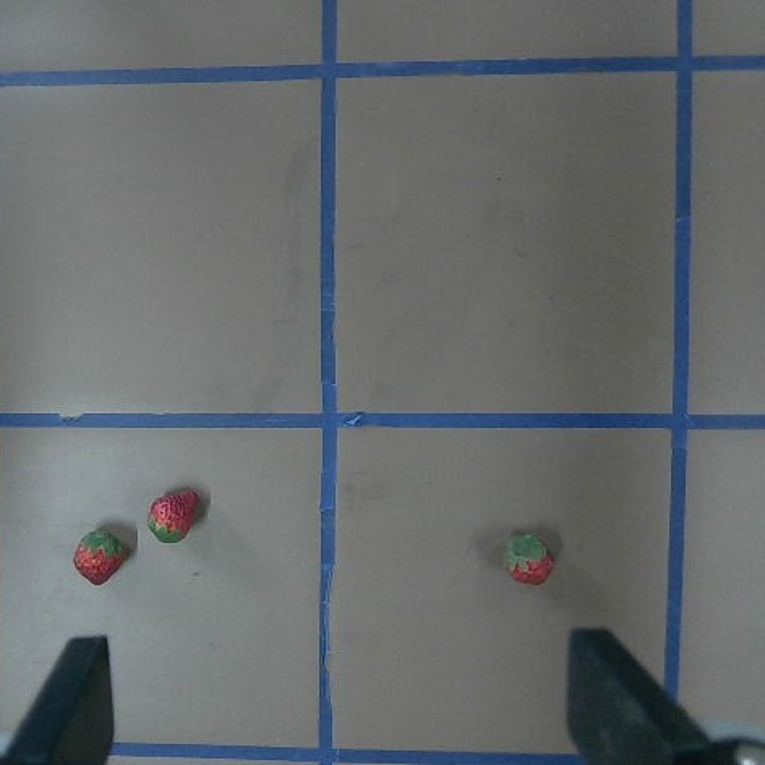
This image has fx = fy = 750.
- I need the distance from the fingertips to the small red strawberry at (101,555). In inches, please. Leave out the unit.
= 14.7
